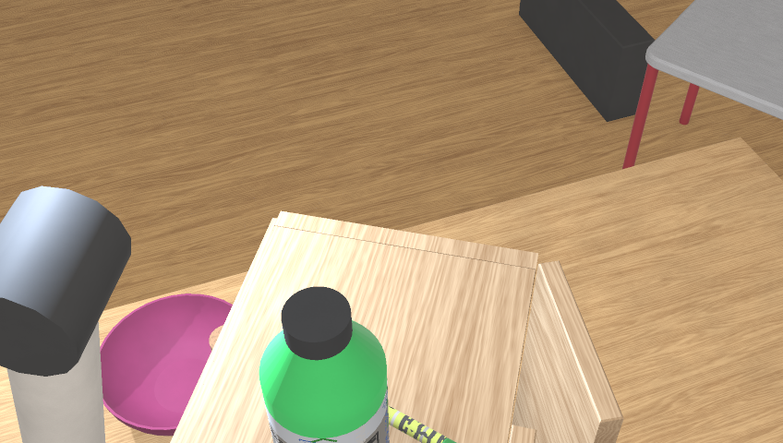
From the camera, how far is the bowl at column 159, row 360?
~42.6 inches
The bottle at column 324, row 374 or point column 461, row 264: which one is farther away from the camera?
Point column 461, row 264
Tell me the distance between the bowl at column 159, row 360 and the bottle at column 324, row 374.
~29.9 inches
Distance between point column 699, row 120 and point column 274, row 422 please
~94.1 inches
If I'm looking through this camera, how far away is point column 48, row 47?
~112.4 inches
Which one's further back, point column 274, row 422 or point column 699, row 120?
Point column 699, row 120
